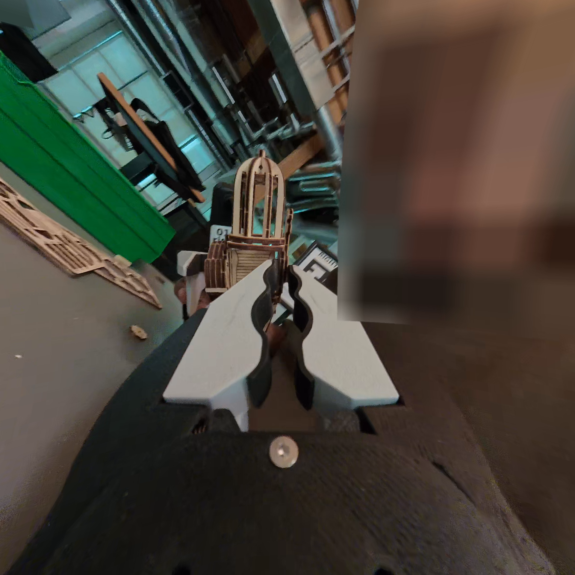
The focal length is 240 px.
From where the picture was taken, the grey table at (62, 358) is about 15.7 cm away.
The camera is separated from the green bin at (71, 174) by 35.8 cm.
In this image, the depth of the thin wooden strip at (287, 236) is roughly 15.1 cm.
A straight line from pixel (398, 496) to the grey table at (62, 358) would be 20.2 cm long.
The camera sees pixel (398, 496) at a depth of 4.4 cm.
